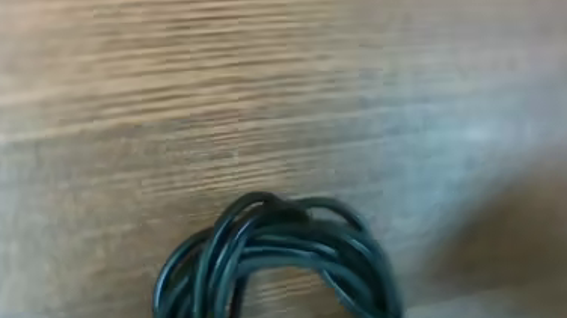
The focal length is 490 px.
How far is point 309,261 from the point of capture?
0.157 metres

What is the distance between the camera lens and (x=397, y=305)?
17.5 centimetres

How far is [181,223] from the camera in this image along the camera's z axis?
6.15 inches

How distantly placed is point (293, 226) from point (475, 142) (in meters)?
0.086

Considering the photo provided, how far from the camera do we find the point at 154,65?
0.512 feet

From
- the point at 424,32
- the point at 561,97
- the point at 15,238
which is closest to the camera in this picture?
the point at 15,238

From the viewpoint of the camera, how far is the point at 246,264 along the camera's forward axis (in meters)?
0.153

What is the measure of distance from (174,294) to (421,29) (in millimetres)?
131

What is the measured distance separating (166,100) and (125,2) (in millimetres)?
33

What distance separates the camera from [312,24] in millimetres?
176

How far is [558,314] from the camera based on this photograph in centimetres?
20.7

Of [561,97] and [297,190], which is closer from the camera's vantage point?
[297,190]

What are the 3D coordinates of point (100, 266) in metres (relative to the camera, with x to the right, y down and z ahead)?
(-0.057, 0.033, 0.147)

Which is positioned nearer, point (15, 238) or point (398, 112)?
point (15, 238)

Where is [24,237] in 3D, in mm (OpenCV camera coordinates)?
(-78, 24, 140)

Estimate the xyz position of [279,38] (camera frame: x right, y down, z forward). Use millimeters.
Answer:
(-2, -41, 171)

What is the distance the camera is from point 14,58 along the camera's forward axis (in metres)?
0.142

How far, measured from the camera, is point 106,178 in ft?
0.488

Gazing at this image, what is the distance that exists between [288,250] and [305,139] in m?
0.040

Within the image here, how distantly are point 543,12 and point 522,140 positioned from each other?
0.053 meters

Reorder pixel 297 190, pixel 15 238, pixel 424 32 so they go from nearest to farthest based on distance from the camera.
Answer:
pixel 15 238 < pixel 297 190 < pixel 424 32

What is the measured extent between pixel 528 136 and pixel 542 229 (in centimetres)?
3.8

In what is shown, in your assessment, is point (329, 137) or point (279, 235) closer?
point (279, 235)
